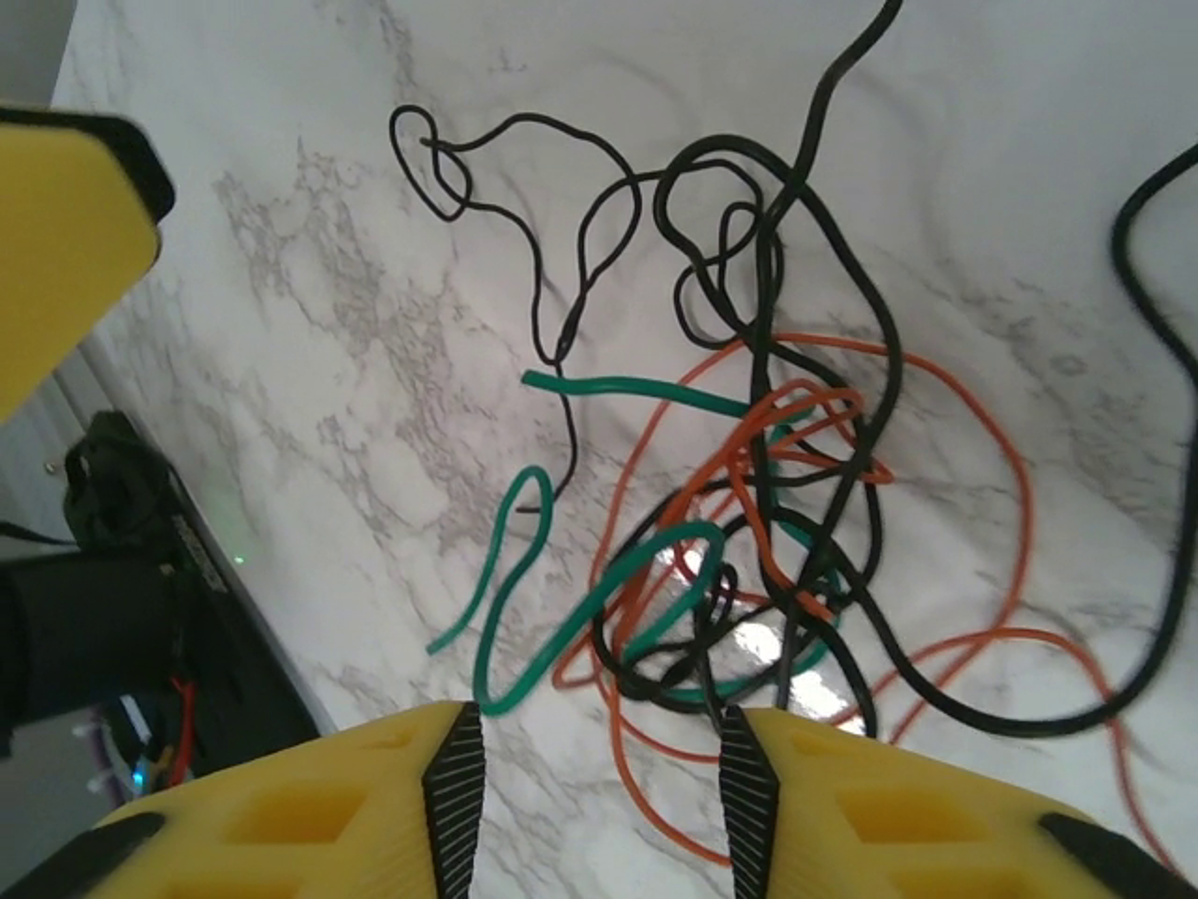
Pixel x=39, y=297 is 13 cm above the table.
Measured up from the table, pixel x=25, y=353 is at 14 cm.
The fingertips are 9 cm off the table.
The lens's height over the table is 17 cm.
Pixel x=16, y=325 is 14 cm above the table.
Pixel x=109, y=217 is 13 cm above the table.
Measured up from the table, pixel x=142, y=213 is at 12 cm.
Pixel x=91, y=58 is 0 cm above the table.
